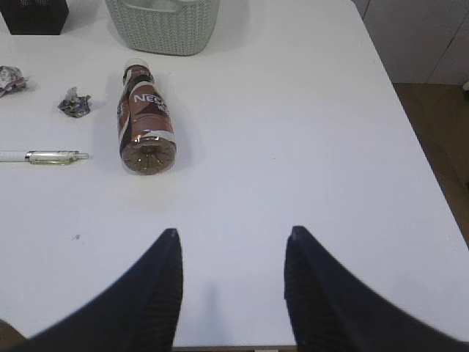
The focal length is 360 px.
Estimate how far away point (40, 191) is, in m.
0.378
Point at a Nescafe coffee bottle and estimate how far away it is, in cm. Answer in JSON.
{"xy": [146, 121], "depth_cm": 36.9}
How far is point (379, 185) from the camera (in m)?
0.411
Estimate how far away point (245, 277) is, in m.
0.335
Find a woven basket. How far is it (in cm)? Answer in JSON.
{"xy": [163, 33], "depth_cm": 49.7}
